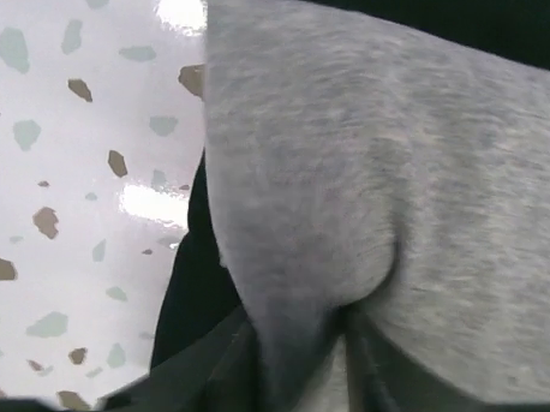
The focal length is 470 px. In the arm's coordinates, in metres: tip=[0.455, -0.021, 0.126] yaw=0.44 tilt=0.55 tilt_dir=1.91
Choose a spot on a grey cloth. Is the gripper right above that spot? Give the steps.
Grey cloth: at (506, 210)
Going straight down, the gripper lands at: (300, 214)
Gap right in the image ≈ 0.061 m
Gap up in the image ≈ 0.030 m
Image right, in the arm's axes = (cos(yaw), sin(yaw)) = (cos(0.44), sin(0.44)) = (0.905, 0.426)
Image up, in the arm's axes = (-sin(yaw), cos(yaw)) = (-0.426, 0.905)
Move = gap right × image right + gap up × image up = 0.061 × (0.905, 0.426) + 0.030 × (-0.426, 0.905) = (0.042, 0.053) m
Target = tip + move = (0.455, -0.021) + (0.042, 0.053) = (0.497, 0.032) m
Distance to move = √(0.042² + 0.053²) = 0.068 m
Lined up (within 0.02 m)? 0.068 ≥ 0.02, so no
